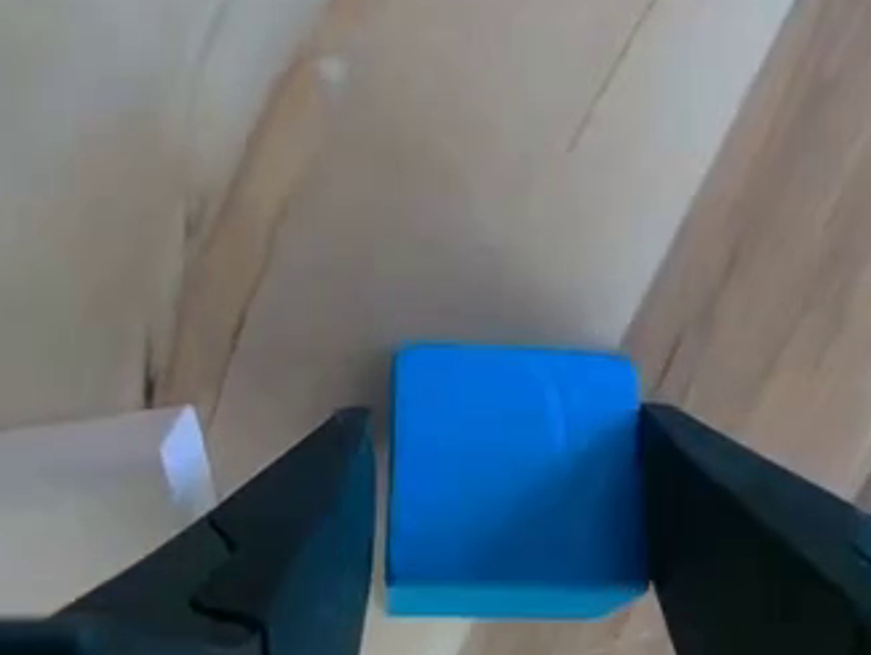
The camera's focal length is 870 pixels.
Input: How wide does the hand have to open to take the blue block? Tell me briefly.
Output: About 0.029 m, judging by the image.
